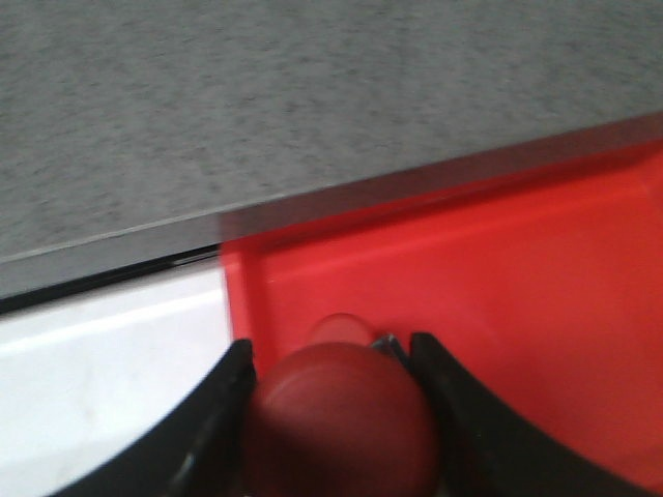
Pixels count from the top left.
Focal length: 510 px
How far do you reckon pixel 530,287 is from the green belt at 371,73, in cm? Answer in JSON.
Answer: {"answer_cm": null}
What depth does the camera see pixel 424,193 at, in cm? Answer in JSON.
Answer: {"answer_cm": 33.0}
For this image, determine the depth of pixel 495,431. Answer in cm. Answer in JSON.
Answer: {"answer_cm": 7.4}
